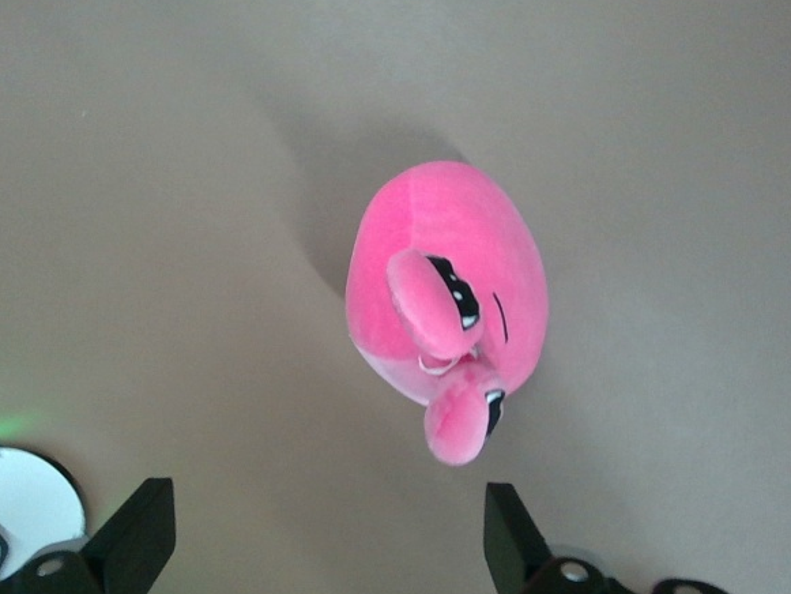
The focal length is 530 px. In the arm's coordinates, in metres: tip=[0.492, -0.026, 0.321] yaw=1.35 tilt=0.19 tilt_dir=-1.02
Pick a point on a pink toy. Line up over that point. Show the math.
Pink toy: pixel (445, 299)
Where the gripper would land: (384, 353)
Gap right in the image ≈ 0.037 m
Gap up in the image ≈ 0.046 m
Image right, in the arm's axes = (cos(yaw), sin(yaw)) = (cos(1.35), sin(1.35)) = (0.219, 0.976)
Image up, in the arm's axes = (-sin(yaw), cos(yaw)) = (-0.976, 0.219)
Move = gap right × image right + gap up × image up = 0.037 × (0.219, 0.976) + 0.046 × (-0.976, 0.219) = (-0.037, 0.046) m
Target = tip + move = (0.492, -0.026) + (-0.037, 0.046) = (0.455, 0.020) m
Length of the move = √((-0.037)² + 0.046²) = 0.059 m
Lined up already (within 0.02 m)? 0.059 ≥ 0.02, so no
